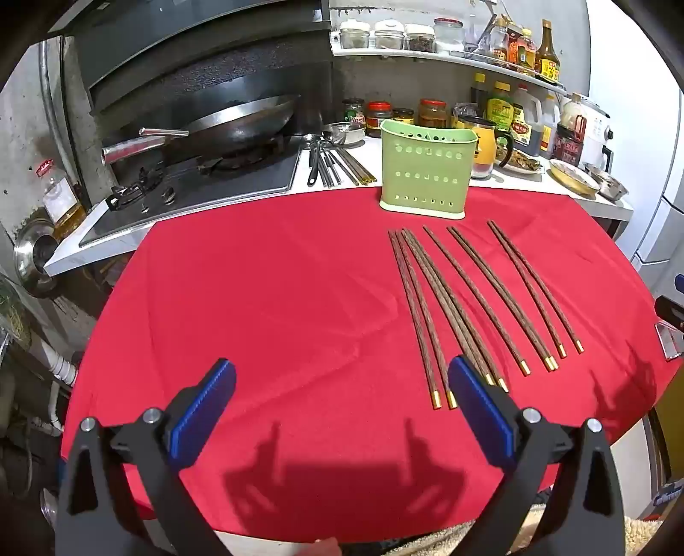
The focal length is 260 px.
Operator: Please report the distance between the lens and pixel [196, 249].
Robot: ~375 mm
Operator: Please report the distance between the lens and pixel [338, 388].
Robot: ~221 mm
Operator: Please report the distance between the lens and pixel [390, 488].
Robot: ~158 mm
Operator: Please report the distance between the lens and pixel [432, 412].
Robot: ~198 mm
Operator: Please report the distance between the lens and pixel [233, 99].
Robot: ~624 mm
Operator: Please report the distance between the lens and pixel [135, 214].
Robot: ~519 mm
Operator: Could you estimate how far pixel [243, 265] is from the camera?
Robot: ~338 mm
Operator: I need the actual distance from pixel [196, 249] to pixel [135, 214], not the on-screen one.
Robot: ~368 mm
